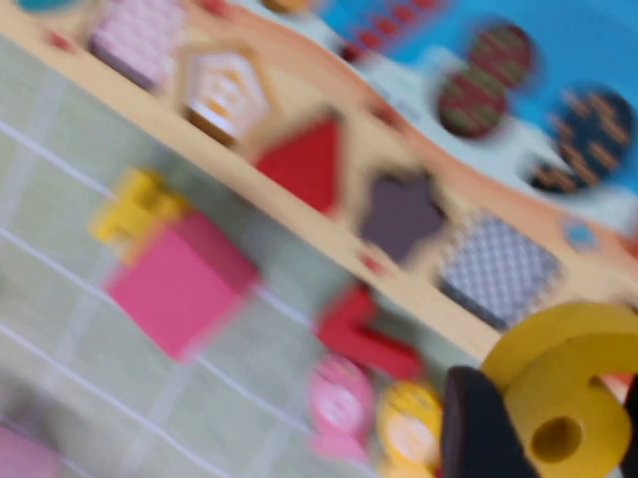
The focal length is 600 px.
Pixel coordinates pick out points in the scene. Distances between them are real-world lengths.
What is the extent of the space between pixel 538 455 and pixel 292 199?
0.139 m

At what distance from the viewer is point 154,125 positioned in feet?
0.772

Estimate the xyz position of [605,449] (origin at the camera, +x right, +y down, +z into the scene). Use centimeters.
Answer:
(5.5, 3.8, 11.4)

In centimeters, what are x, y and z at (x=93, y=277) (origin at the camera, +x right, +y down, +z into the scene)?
(-9.3, 1.3, 26.0)

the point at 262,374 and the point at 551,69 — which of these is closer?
the point at 551,69

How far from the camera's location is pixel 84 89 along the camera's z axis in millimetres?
234

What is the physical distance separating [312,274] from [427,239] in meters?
0.048

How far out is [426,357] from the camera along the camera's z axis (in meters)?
0.245

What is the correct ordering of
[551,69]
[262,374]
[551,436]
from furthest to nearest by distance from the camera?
[262,374] → [551,69] → [551,436]

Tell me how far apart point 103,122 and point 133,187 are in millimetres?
32

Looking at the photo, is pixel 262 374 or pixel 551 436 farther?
pixel 262 374

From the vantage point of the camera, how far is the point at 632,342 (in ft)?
0.348

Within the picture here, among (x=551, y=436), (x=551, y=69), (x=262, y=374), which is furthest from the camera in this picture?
(x=262, y=374)

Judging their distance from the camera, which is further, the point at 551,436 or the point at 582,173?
the point at 582,173

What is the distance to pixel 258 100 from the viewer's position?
225 mm

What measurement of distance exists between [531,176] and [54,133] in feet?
0.616

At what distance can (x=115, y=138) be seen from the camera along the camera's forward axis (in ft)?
0.800

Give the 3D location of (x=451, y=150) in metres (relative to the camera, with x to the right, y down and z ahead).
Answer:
(0.051, -0.035, 0.220)

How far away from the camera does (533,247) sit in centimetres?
22.4

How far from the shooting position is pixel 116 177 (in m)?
0.248

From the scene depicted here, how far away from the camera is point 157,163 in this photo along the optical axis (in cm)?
24.3

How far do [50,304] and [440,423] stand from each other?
173 mm

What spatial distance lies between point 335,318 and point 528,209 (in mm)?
83
